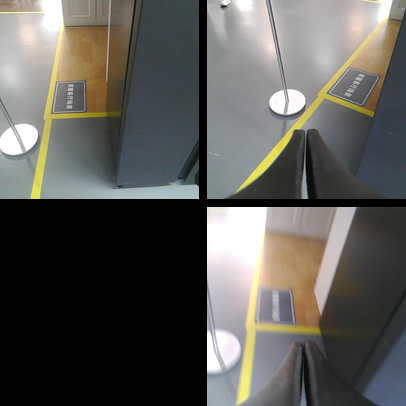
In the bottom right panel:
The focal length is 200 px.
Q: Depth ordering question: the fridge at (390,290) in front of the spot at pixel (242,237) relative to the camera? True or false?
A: true
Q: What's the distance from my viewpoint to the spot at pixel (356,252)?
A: 102.1 centimeters
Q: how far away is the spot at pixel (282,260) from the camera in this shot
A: 230.1 centimeters
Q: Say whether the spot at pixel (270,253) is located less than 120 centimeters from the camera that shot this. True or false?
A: false
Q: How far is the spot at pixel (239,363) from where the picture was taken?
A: 122.4 centimeters
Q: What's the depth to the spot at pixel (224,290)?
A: 170.9 centimeters
